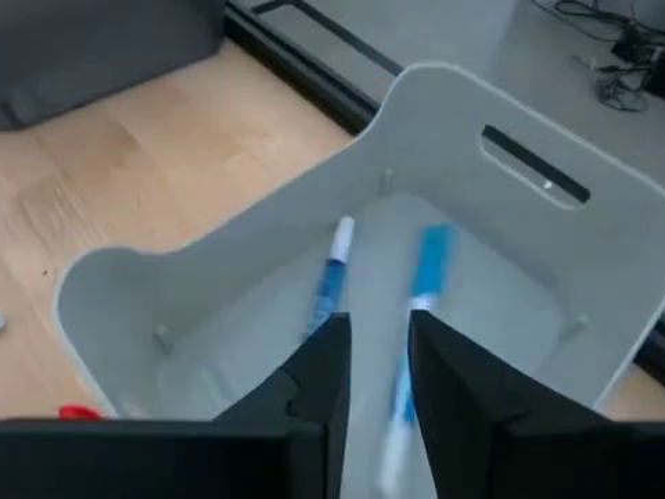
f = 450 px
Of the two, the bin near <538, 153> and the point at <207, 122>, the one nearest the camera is the bin near <538, 153>.
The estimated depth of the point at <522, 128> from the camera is nineteen centimetres.
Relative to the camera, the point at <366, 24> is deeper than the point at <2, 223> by one hundred fifty-three centimetres.
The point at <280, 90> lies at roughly thirty-one centimetres from the camera.
